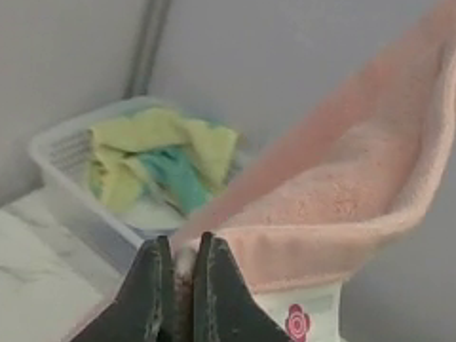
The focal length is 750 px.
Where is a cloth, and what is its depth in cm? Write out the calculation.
Location: (164, 152)
Edge pixels: (91, 158), (230, 162)
Span in pixels = √((230 - 91)² + (162 - 158)²) = 139 px
True span ≈ 19.5 cm
Depth = focal length × true span / span in pixels = 750 × 19.5 / 139 = 105.2 cm
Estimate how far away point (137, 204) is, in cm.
107.5
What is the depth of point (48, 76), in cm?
97.1
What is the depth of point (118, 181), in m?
1.067
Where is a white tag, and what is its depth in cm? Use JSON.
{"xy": [310, 323], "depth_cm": 18.6}
